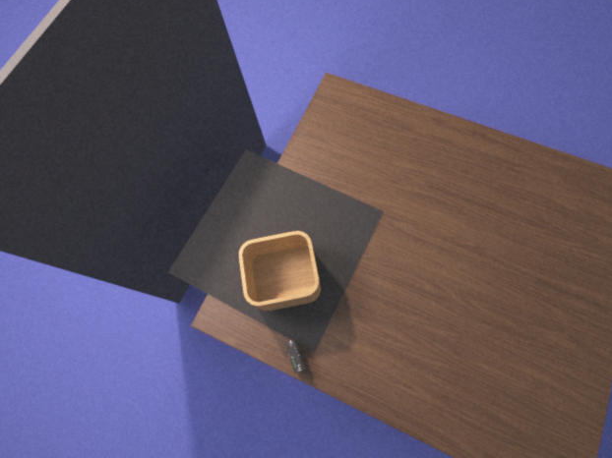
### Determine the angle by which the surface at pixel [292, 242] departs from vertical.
0 degrees

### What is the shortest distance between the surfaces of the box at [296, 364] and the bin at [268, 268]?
8.0 cm

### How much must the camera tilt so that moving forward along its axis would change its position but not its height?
72 degrees

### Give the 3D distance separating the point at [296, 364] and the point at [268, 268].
24.4 cm

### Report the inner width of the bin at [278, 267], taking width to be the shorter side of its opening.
13.8 cm

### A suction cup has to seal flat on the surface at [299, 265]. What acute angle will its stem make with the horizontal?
90 degrees

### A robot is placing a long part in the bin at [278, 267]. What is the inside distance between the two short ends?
15.4 cm

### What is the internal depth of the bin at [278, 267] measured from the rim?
11.1 cm

